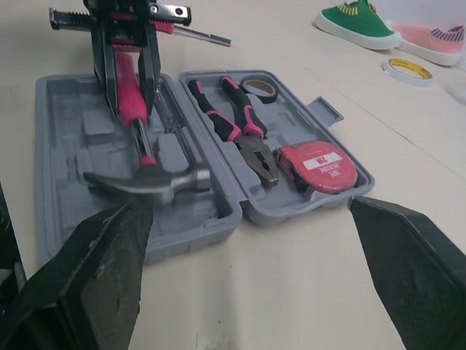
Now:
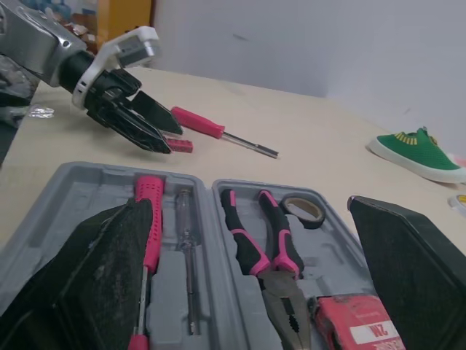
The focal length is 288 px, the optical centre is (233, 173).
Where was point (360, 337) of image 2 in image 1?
[309, 166]
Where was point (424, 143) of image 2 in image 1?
[364, 12]
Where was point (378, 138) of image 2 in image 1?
[323, 12]
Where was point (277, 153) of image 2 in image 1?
[229, 41]
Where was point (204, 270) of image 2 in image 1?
[193, 143]
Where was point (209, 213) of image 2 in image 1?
[184, 101]
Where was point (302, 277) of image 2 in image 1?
[266, 138]
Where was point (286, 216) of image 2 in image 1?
[247, 95]
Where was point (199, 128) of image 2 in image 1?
hidden
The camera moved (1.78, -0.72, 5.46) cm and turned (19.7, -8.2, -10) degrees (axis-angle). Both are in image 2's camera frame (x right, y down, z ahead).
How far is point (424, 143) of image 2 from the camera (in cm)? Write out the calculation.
Same point in image 1: (364, 12)
Lens distortion: small
With the camera's turn undone = (364, 12) rotated by (-19.7, 8.2, 10) degrees = (417, 144)
Parallax in x = 417 − 424 = -7 px, too small to triangulate
Depth by eye ≈ 53.2 cm
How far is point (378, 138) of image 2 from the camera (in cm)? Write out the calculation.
Same point in image 1: (323, 12)
Lens distortion: small
With the camera's turn undone = (323, 12) rotated by (-19.7, 8.2, 10) degrees = (375, 139)
Parallax in x = 375 − 378 = -3 px, too small to triangulate
Depth by eye ≈ 57.9 cm
